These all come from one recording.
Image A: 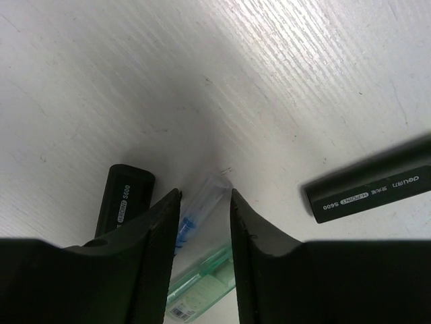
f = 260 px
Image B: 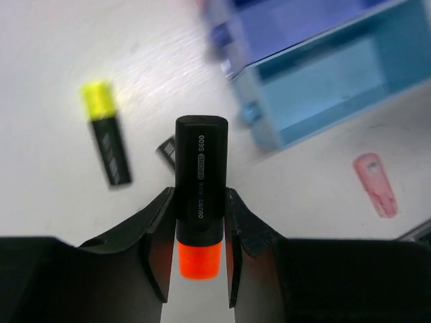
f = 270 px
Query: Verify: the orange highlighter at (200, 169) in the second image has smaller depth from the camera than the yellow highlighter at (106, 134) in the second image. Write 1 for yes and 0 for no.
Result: 1
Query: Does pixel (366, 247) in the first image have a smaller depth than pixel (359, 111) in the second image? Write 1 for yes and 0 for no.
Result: 1
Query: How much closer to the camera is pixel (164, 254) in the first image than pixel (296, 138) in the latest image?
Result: 5.2 in
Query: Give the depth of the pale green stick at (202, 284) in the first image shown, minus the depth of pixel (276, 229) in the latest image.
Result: -5.4 in
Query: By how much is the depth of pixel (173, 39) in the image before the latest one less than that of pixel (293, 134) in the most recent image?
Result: 5.4 in
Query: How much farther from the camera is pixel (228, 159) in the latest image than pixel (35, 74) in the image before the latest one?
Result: 6.7 in
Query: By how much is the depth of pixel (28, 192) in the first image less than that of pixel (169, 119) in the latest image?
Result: 5.1 in
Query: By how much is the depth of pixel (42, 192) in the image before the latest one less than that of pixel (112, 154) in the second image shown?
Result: 4.5 in
